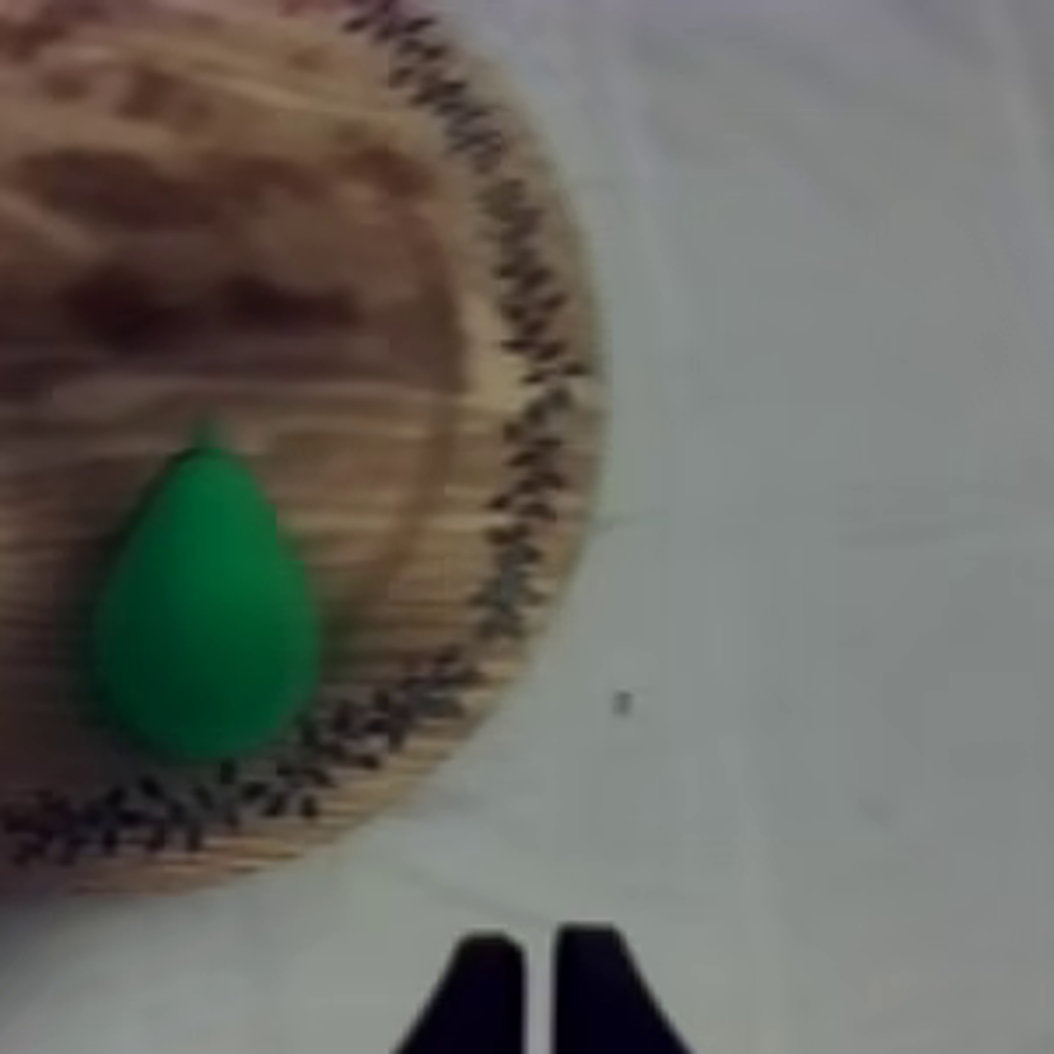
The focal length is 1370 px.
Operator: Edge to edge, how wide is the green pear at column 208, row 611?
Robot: ~6.3 centimetres
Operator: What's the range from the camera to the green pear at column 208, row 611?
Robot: ~32.6 centimetres
